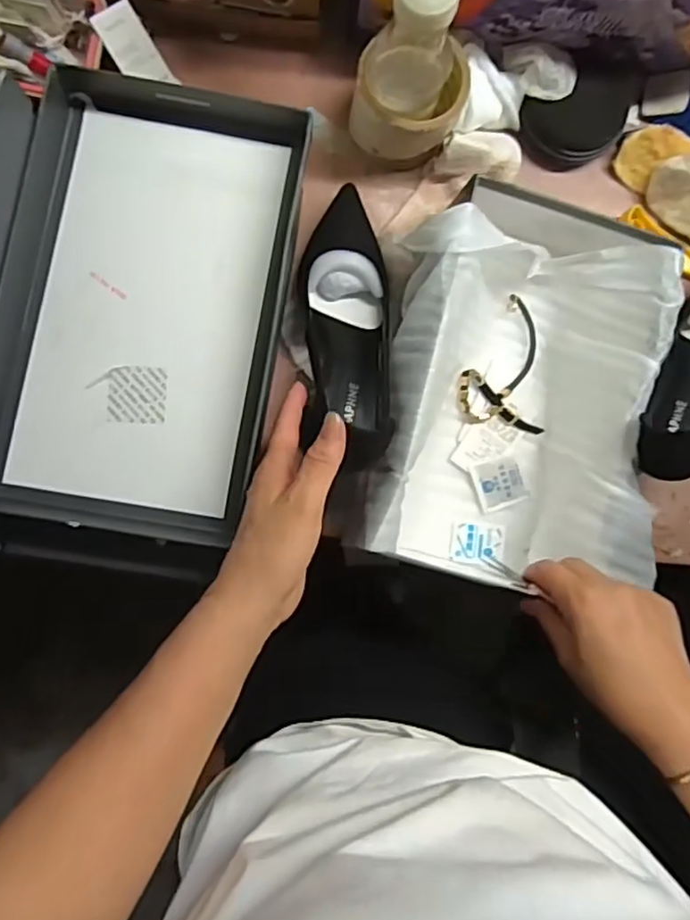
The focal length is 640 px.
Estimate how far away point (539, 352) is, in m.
0.471
